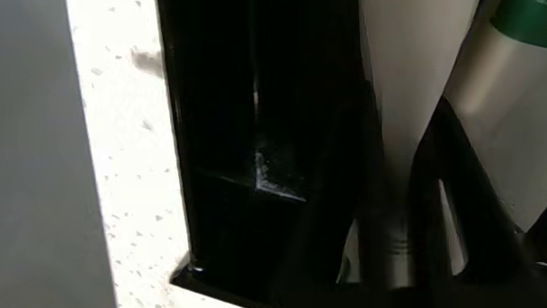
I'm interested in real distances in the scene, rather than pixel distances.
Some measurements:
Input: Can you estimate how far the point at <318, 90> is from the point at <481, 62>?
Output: ~0.049 m
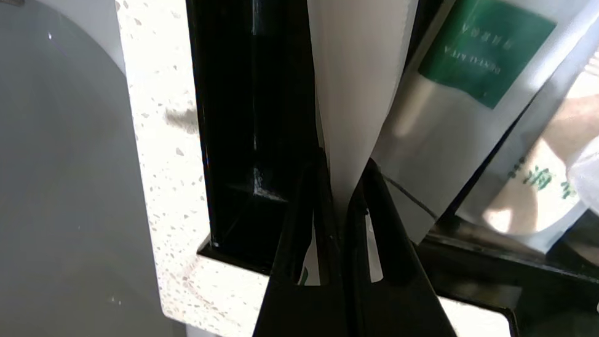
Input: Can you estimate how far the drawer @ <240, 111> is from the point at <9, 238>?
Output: ~1.393 m
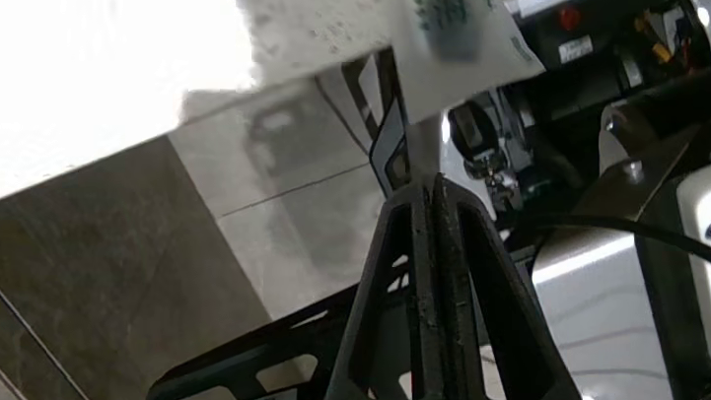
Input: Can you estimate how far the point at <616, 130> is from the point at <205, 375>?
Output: ~0.294 m
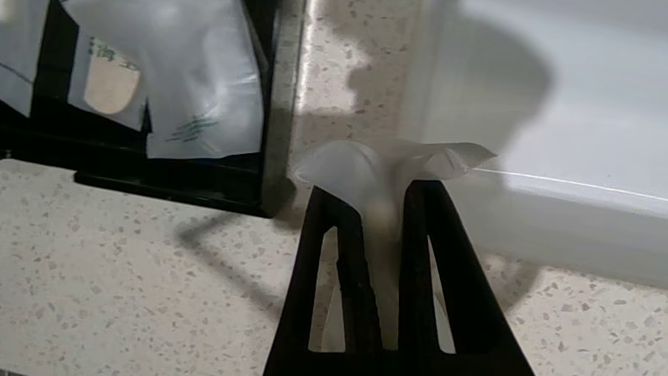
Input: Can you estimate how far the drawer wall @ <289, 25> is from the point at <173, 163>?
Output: ~0.079 m
